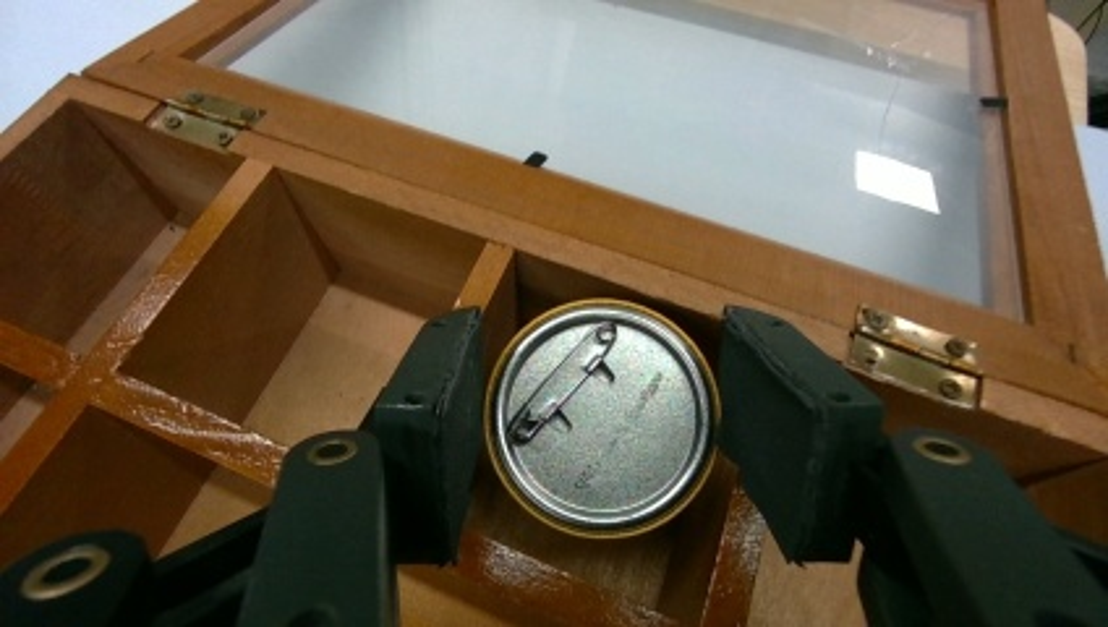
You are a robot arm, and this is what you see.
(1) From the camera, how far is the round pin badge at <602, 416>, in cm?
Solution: ~8.7 cm.
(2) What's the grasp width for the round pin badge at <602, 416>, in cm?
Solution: ~3.6 cm.
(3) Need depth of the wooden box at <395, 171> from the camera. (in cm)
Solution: ~13.6 cm.
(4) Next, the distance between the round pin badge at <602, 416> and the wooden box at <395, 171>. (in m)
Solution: ~0.083 m.
